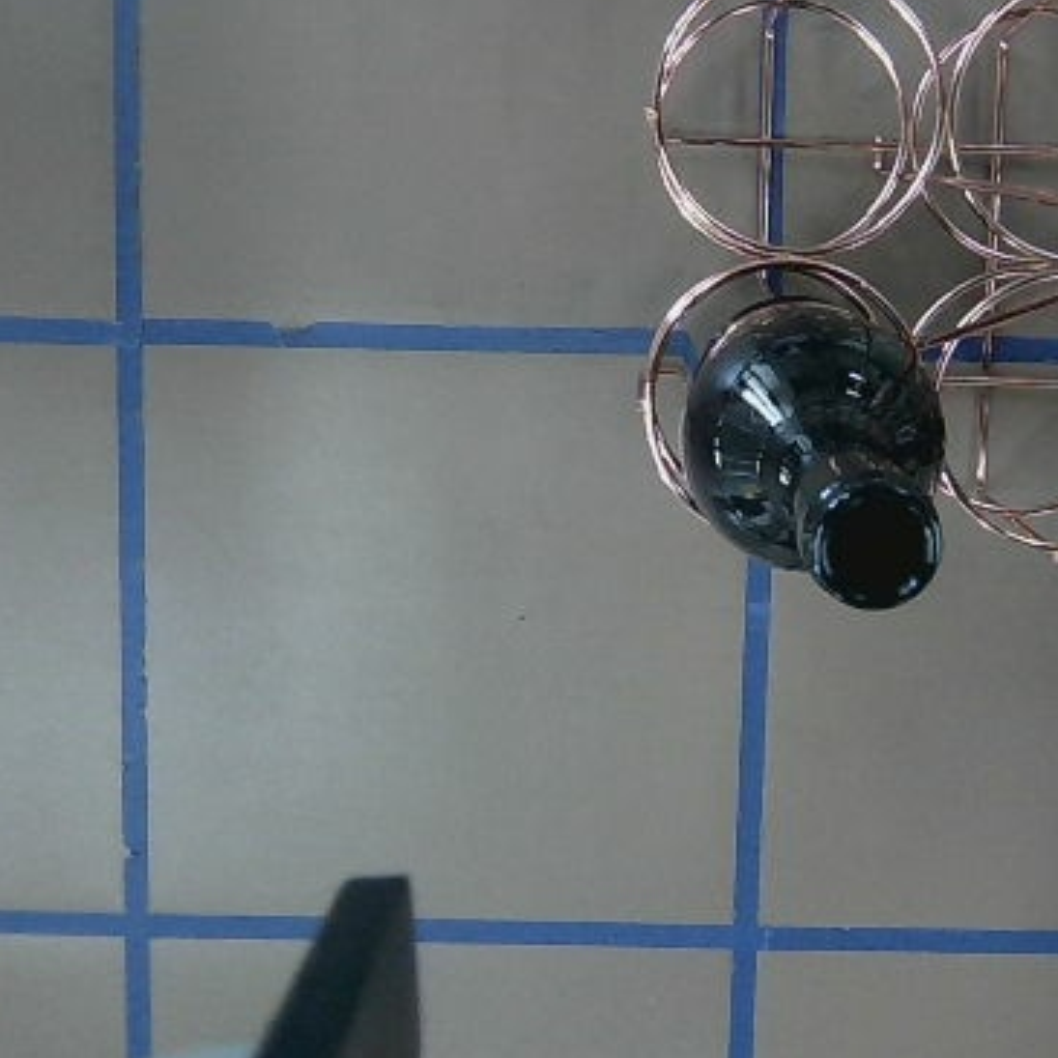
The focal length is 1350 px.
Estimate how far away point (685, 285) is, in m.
0.518
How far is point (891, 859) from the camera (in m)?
0.541
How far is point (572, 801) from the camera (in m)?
0.538
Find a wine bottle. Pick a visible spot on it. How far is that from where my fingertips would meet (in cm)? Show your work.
Where the fingertips would meet: at (768, 903), depth ≈ 16.0 cm
Wine bottle: at (815, 424), depth ≈ 33.6 cm
Forward = object depth − fingertip depth = 33.6 − 16.0 = 17.6 cm
Right of the fingertips ≈ 2.5 cm
Down from the fingertips ≈ -5.6 cm
Distance = √(forward² + right² + down²) = √(17.6² + 2.5² + (-5.6)²) = 18.6 cm
